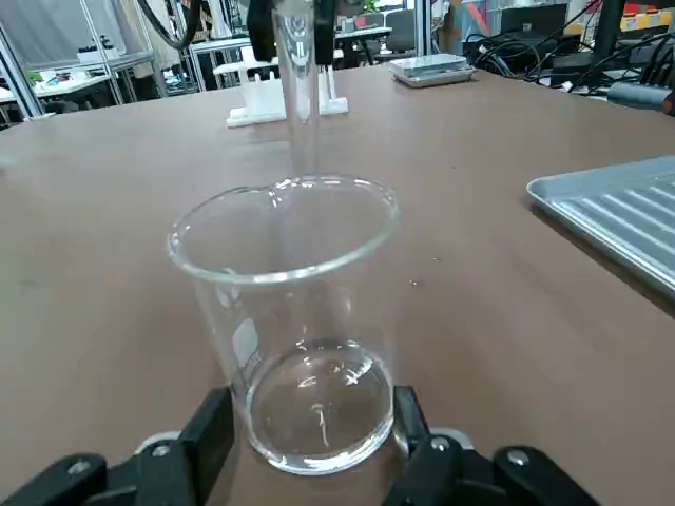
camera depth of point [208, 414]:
4.9 inches
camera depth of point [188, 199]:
17.4 inches
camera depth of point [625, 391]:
6.9 inches
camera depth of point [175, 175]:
20.7 inches
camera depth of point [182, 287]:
11.4 inches
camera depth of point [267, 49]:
10.6 inches
